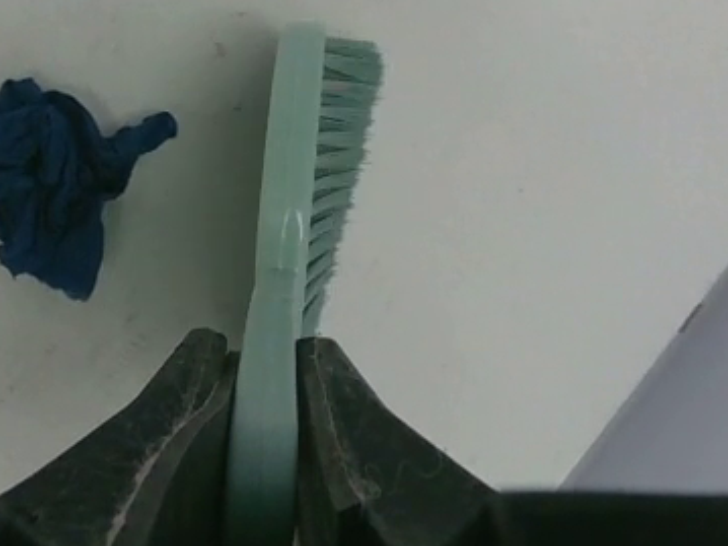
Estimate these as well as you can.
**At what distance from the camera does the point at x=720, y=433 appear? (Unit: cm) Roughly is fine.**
45cm

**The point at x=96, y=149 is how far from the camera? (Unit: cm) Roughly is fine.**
21cm

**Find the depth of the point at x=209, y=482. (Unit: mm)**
96mm

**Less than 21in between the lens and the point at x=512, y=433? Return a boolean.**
True

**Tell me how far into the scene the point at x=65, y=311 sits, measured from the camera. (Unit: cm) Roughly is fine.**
24cm

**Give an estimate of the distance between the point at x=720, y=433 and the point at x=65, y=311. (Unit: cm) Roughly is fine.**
34cm

